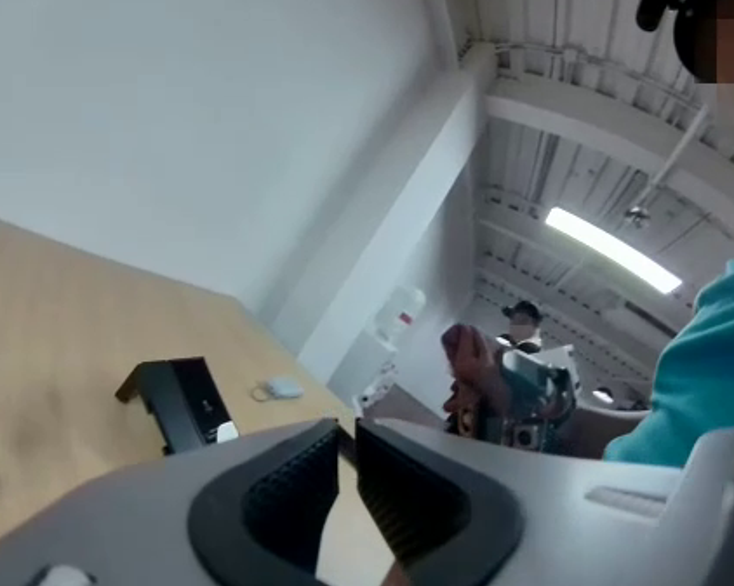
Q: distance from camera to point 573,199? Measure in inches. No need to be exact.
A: 85 inches.
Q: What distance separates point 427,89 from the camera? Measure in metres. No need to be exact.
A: 1.36 metres.
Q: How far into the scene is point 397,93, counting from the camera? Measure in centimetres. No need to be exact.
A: 120 centimetres.
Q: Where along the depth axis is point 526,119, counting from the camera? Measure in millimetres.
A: 1412 millimetres.
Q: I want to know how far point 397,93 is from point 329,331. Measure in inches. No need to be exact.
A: 53 inches.
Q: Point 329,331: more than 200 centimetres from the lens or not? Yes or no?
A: No.
